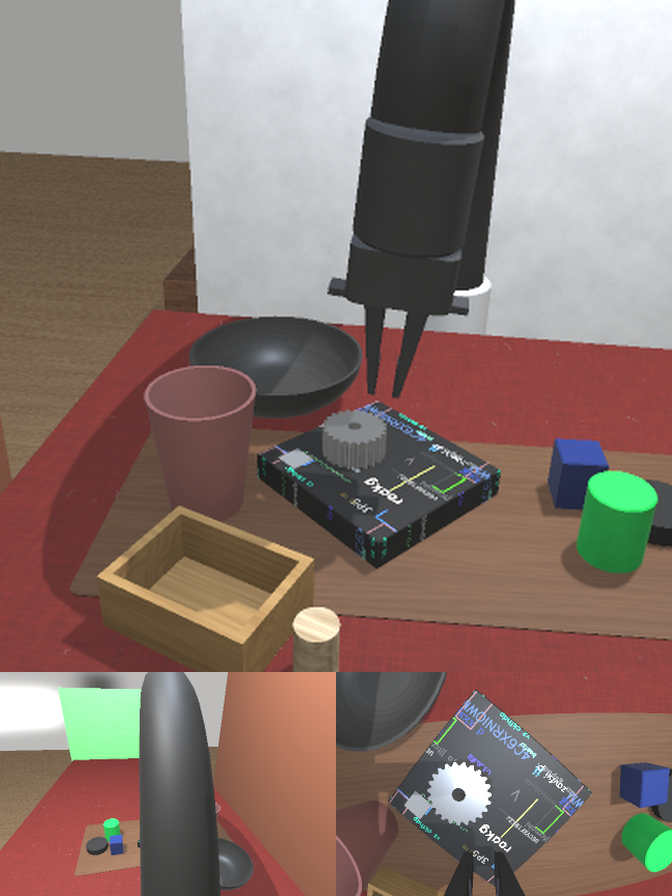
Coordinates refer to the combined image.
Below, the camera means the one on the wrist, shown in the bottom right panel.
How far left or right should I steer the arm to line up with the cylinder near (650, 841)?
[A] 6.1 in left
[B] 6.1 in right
[B] 6.1 in right
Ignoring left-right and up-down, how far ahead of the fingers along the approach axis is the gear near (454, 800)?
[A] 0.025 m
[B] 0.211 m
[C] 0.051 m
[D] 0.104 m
[C] 0.051 m
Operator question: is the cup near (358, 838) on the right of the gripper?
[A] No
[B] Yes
[A] No
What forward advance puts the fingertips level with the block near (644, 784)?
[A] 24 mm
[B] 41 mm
[B] 41 mm
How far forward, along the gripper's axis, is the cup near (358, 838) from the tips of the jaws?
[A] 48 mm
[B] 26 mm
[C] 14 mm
[B] 26 mm
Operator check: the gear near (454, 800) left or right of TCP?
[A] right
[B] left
[B] left
